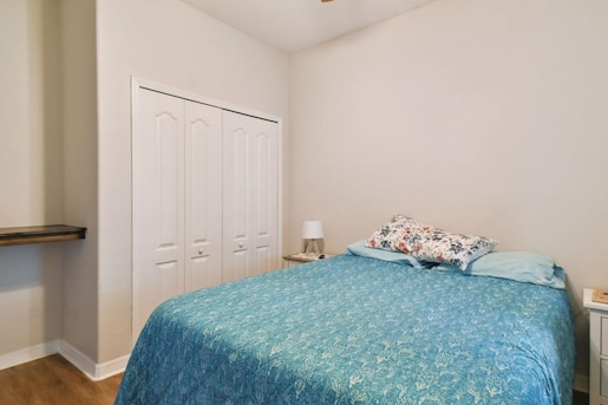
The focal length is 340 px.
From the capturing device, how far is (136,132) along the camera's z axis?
241 centimetres

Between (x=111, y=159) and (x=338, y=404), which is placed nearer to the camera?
(x=338, y=404)

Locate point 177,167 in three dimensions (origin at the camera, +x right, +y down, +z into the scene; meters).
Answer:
(-1.00, -0.28, 2.67)

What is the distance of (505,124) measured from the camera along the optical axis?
2.37 metres

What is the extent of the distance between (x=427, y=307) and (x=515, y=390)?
0.65 metres

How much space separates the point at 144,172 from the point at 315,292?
157 centimetres

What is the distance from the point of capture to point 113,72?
7.56 feet

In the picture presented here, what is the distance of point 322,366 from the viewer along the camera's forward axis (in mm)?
1006

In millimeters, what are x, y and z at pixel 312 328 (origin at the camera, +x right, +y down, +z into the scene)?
(32, 479, 1271)

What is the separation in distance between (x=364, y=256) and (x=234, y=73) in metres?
2.04

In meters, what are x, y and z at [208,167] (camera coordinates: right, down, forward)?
(-0.82, -0.30, 2.89)

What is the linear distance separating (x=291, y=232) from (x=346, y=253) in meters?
1.03

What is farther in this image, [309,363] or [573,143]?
[573,143]

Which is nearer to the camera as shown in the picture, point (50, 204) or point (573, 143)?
point (573, 143)

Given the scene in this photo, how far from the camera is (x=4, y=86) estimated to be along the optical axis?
236 cm

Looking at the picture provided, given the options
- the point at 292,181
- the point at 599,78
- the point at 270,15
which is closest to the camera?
the point at 599,78

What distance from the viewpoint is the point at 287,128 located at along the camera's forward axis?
3.71 metres

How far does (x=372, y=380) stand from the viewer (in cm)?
92

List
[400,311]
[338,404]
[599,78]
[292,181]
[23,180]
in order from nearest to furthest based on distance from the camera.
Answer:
[338,404]
[400,311]
[599,78]
[23,180]
[292,181]

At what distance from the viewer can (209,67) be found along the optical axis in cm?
292

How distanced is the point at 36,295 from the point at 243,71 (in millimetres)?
2523

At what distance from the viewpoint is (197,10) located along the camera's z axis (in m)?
2.84

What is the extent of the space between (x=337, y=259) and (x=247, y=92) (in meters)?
1.83
